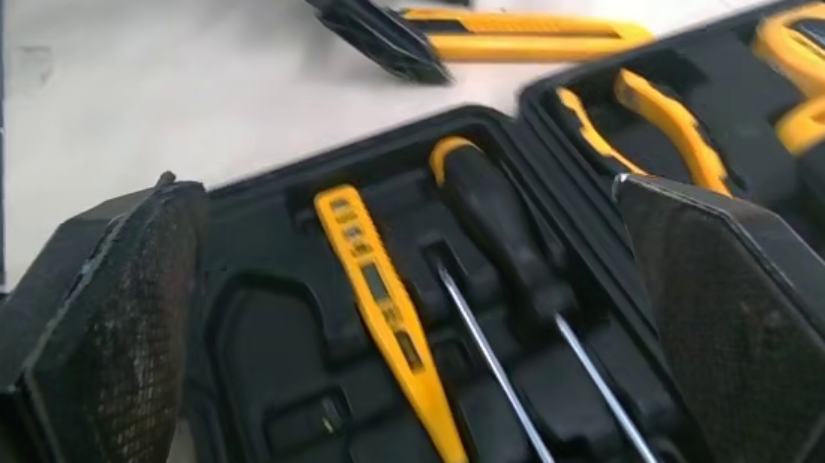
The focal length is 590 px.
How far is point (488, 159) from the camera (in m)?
0.238
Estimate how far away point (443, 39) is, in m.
0.302
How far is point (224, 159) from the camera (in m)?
0.275
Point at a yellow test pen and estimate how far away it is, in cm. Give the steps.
Pixel: (386, 316)
Endpoints: (376, 340), (419, 319)
Apparent span = sqrt((419 - 376)^2 + (340 - 319)^2) = 48 px
Actual span ≈ 1.6 cm
Distance = focal length * actual span / apparent span = 590 * 1.6 / 48 = 19.7 cm
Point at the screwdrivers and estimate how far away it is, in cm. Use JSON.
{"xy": [498, 227], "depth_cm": 21.7}
